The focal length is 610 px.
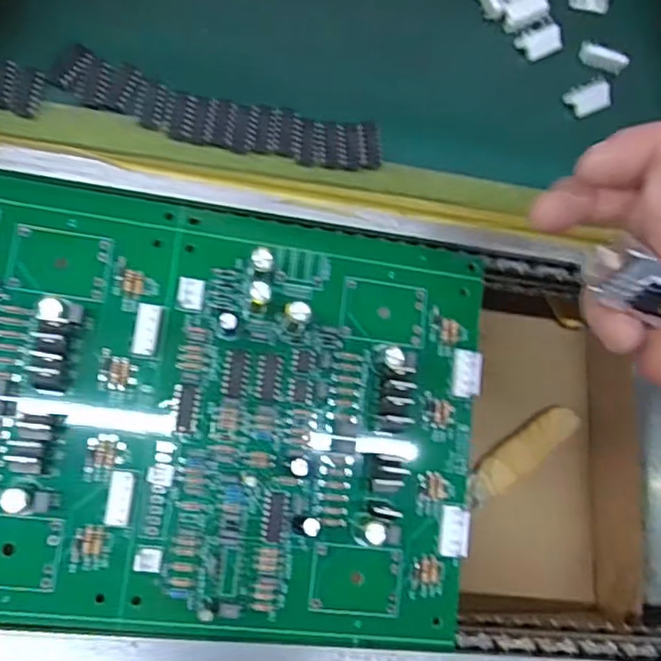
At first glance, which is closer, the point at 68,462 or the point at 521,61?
the point at 68,462

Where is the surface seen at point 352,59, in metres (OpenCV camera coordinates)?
(0.010, -0.124, 0.283)

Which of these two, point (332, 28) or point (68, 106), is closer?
point (68, 106)

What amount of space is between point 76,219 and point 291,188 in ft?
0.285

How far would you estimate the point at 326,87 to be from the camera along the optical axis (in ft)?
0.928

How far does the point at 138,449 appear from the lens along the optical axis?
0.231m

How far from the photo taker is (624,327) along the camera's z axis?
0.189m

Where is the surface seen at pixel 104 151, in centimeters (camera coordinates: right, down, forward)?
(-8.8, -7.0, 23.7)

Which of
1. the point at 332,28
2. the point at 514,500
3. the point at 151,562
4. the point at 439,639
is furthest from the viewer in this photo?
the point at 514,500

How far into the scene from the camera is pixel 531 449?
36.2 centimetres

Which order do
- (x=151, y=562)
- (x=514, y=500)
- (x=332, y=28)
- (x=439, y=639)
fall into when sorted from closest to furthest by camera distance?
(x=151, y=562)
(x=439, y=639)
(x=332, y=28)
(x=514, y=500)

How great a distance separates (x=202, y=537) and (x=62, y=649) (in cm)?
5.9

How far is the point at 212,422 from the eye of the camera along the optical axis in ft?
0.775

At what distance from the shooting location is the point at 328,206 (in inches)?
10.07

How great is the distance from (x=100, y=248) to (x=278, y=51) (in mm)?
120

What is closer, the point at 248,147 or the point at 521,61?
the point at 248,147

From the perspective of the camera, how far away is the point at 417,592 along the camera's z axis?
24.2 centimetres

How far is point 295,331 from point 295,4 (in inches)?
5.87

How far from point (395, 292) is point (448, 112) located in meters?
0.094

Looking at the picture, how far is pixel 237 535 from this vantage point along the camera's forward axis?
0.763ft

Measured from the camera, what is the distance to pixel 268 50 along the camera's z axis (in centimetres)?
27.4

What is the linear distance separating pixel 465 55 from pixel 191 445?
0.213m

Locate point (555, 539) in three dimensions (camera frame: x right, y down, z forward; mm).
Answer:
(133, 123, 358)
